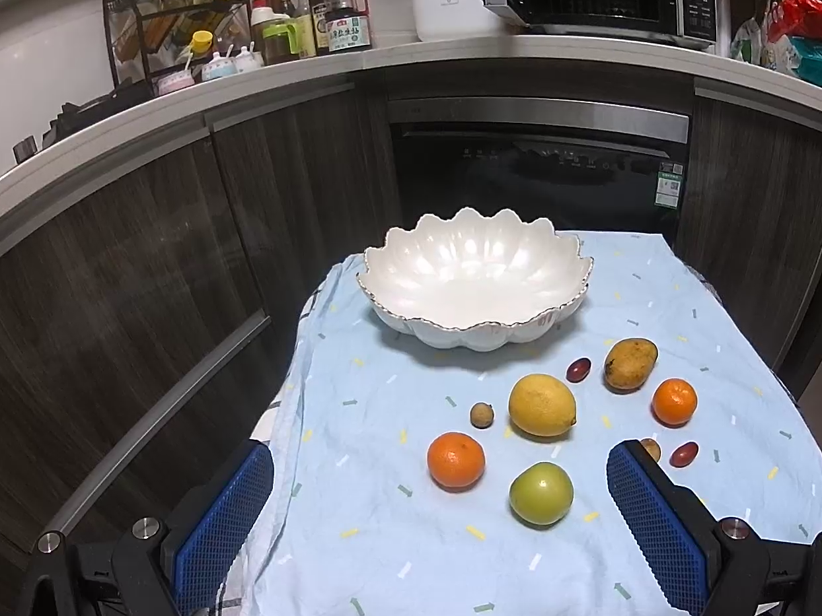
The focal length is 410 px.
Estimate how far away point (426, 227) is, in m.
0.580
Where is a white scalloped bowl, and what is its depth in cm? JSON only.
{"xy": [476, 282], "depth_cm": 55.3}
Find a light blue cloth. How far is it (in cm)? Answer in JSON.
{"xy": [391, 580], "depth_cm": 25.3}
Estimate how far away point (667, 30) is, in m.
0.575
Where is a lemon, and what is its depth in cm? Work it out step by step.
Position in the image: (542, 407)
Edges: (542, 374), (542, 436)
Apparent size = 436 - 374 = 62 px
True size ≈ 5.3 cm
Distance = focal length · true size / apparent size = 410 · 5.3 / 62 = 35.0 cm
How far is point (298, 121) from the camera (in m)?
0.611
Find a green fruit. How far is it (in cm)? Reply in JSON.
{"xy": [542, 494], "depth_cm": 26.2}
